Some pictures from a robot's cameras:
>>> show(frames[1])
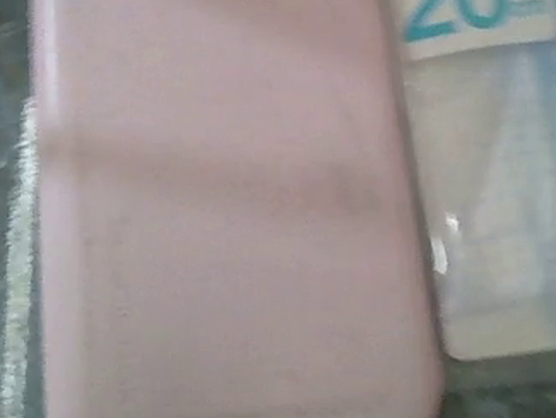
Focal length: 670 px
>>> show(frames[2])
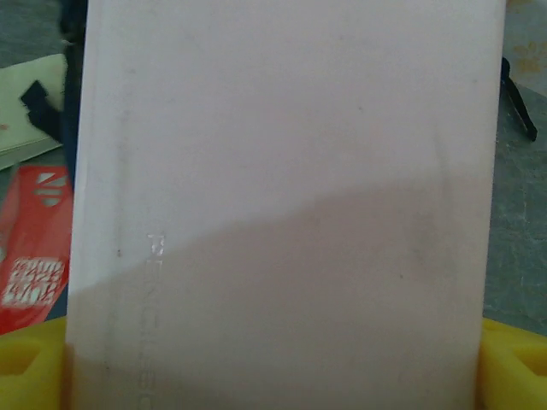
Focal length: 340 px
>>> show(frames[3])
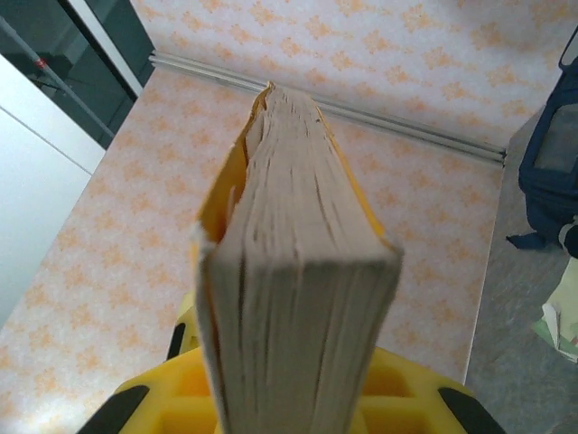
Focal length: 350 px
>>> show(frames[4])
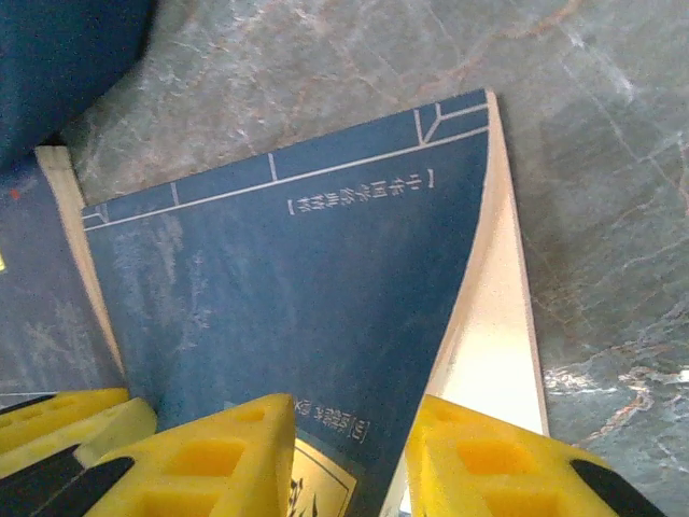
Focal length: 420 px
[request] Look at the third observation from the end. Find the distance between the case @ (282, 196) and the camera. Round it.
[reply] Approx. 6 centimeters.
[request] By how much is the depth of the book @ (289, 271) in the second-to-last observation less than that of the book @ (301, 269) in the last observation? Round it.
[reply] 9 centimeters.
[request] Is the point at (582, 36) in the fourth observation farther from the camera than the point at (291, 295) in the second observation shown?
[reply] Yes.
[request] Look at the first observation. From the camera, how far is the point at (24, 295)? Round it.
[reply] Approx. 18 centimeters.
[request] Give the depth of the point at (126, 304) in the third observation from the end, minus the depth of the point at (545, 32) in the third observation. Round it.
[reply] -50 centimeters.
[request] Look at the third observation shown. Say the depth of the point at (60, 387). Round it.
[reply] Approx. 73 centimeters.
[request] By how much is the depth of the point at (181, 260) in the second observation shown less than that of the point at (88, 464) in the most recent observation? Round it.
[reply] 9 centimeters.
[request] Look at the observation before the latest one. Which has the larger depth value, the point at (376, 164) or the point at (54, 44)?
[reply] The point at (54, 44).
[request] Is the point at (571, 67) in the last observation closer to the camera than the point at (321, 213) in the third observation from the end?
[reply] No.
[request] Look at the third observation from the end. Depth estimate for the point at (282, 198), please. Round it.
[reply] Approx. 6 centimeters.
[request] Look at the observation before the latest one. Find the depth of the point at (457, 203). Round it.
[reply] Approx. 83 centimeters.
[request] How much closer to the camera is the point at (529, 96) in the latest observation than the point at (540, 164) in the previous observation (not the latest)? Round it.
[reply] 31 centimeters.
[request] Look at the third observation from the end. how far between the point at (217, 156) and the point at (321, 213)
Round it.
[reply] Approx. 2 centimeters.
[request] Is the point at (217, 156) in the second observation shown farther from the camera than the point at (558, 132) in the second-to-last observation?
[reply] No.
